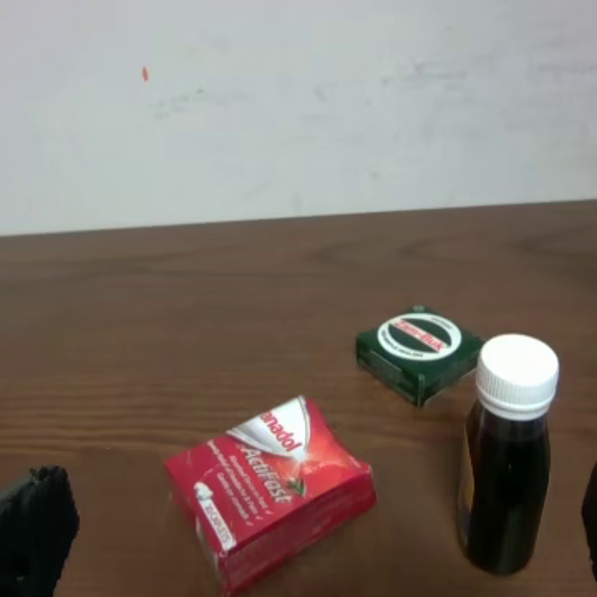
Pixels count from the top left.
Input: What's the as-the-crow-flies distance from the red box at x=269, y=481 to the white ribbed cap at x=519, y=362? Use a full sentence.
Output: The white ribbed cap at x=519, y=362 lies at a distance from the red box at x=269, y=481 of about 5.2 inches.
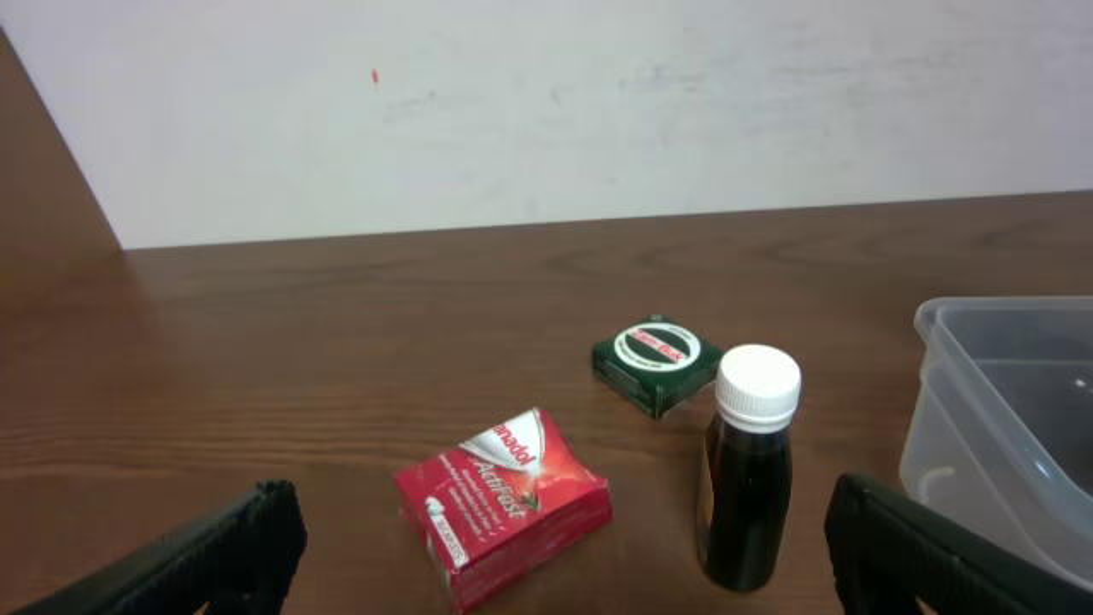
Input: What's the as-the-crow-flies distance from the green box at x=654, y=361 to the small dark bottle at x=745, y=475? Use a full sentence.
Output: The small dark bottle at x=745, y=475 lies at a distance from the green box at x=654, y=361 of about 5.7 inches.
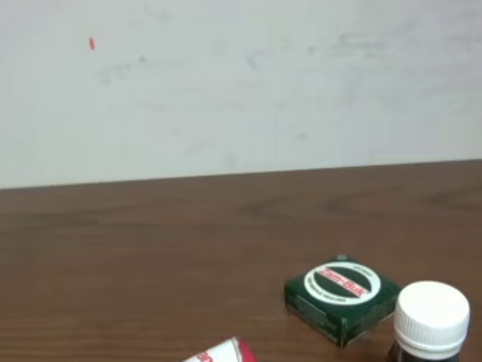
Input: What's the as-the-crow-flies distance from the white ribbed cap at x=431, y=306 to the green box at x=340, y=296? Use a full sentence.
Output: The green box at x=340, y=296 lies at a distance from the white ribbed cap at x=431, y=306 of about 5.9 inches.
